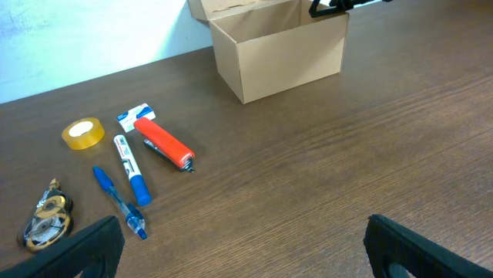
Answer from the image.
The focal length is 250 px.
Would a leftward sideways sweep of the gripper, in the camera's view, be the direction that could clip the yellow tape roll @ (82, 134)?
A. no
B. yes
B
After a quarter turn to the right, which edge would the yellow tape roll be closer to, the bottom or top?
A. top
B. bottom
A
